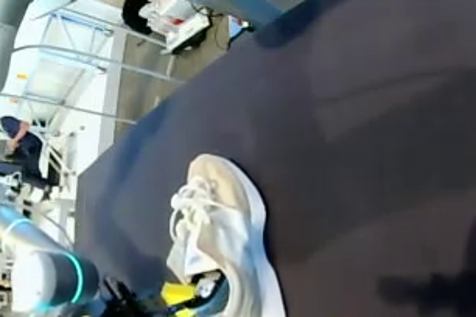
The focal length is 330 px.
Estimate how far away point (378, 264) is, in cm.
32.9
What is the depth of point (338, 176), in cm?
38.6
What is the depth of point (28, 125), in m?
3.312
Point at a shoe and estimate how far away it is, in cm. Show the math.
Location: (217, 241)
Edges: (168, 257), (263, 238)
Span in pixels = sqrt((263 - 168)^2 + (257 - 238)^2) = 97 px
Real span: about 13.2 cm
Depth = focal length * real span / span in pixels = 330 * 13.2 / 97 = 44.9 cm
